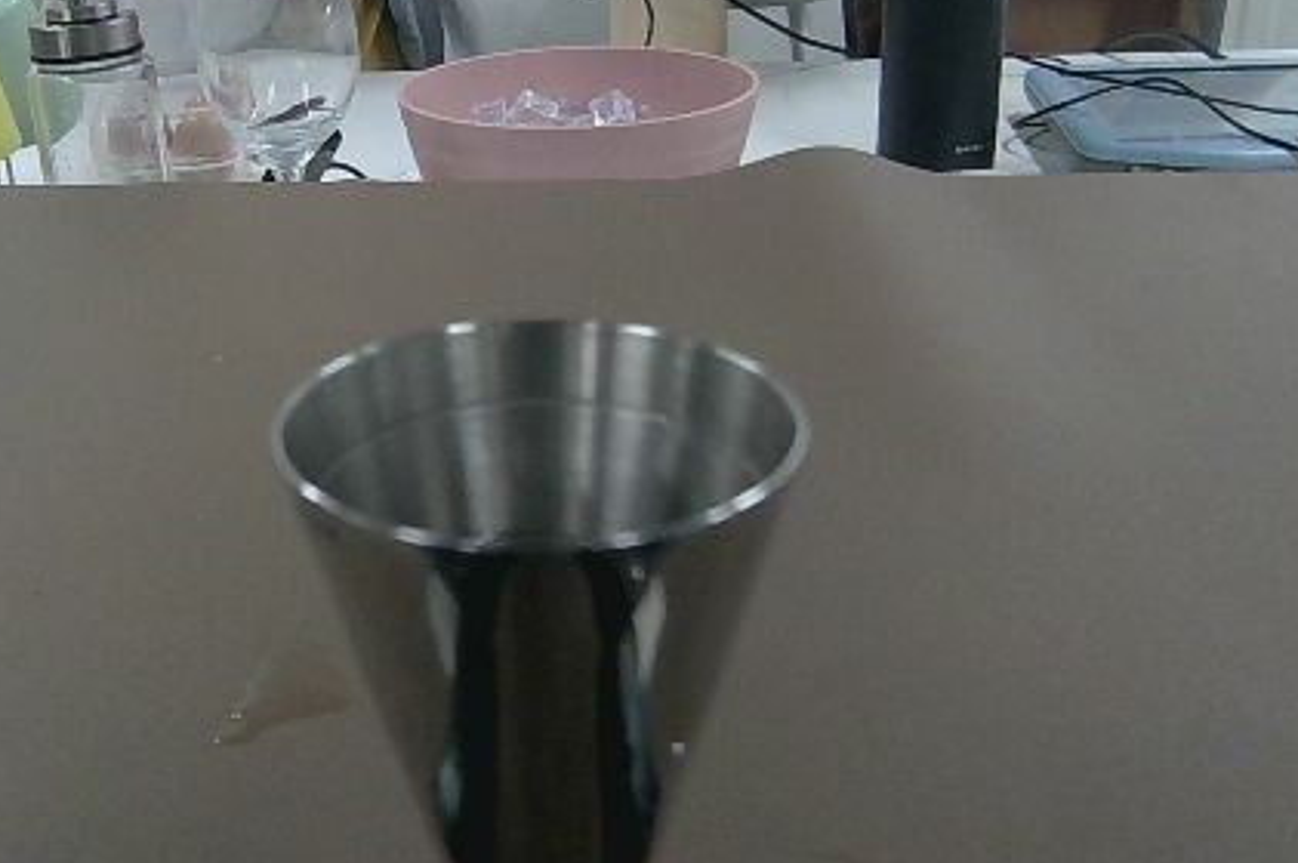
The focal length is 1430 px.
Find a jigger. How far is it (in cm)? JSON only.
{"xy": [538, 500], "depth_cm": 15.2}
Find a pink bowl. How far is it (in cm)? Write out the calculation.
Position in the image: (695, 146)
Edge pixels: (402, 116), (753, 109)
Span in the image = sqrt((753 - 402)**2 + (116 - 109)**2) = 351 px
Physical span ~ 17.9 cm
Depth = focal length * physical span / span in the image = 1430 * 17.9 / 351 = 72.9 cm
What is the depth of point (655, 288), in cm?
47.1
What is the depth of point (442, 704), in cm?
12.0
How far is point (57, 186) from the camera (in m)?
0.623
